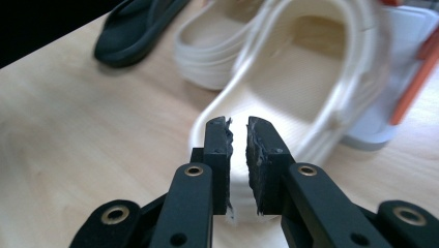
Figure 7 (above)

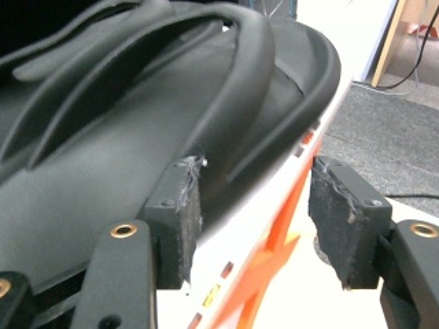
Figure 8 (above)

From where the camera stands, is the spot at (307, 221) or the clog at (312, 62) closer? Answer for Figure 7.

the spot at (307, 221)

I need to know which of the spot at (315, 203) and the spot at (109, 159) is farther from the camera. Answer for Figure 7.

the spot at (109, 159)

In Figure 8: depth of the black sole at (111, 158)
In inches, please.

~6.2 inches

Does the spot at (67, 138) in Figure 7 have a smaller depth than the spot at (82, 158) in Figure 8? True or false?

false

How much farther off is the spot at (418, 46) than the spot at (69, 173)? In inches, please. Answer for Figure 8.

~58.7 inches

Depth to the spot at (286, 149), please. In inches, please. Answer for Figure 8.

~6.5 inches

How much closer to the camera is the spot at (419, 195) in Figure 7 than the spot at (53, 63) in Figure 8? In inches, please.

1.7 inches

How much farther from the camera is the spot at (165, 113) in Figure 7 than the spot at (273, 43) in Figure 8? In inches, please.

3.3 inches

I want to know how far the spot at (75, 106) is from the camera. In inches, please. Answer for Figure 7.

~11.2 inches

